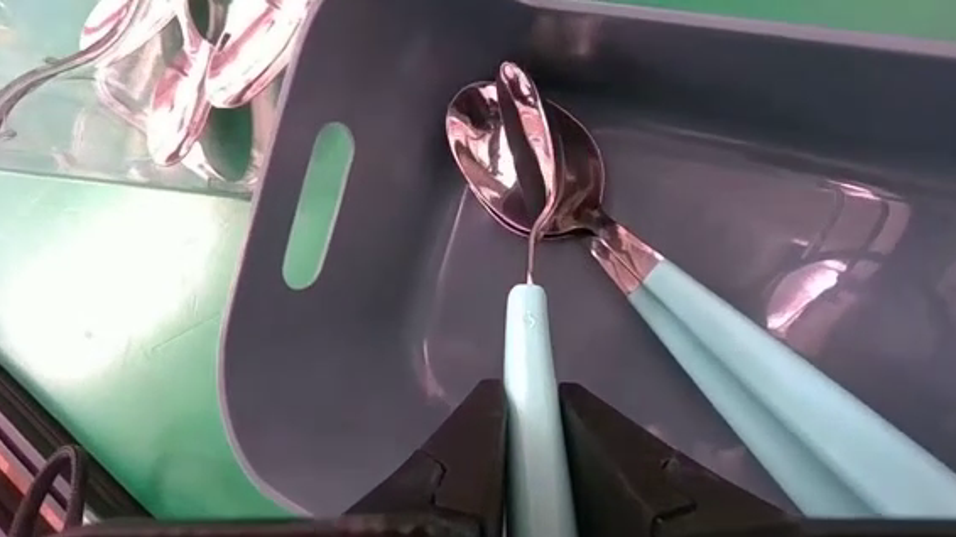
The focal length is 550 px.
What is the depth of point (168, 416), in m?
0.267
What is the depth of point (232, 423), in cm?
14.1
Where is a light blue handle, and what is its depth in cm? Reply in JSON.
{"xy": [902, 482], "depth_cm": 13.1}
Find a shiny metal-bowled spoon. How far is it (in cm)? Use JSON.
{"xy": [850, 466], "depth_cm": 13.5}
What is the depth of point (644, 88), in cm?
16.1
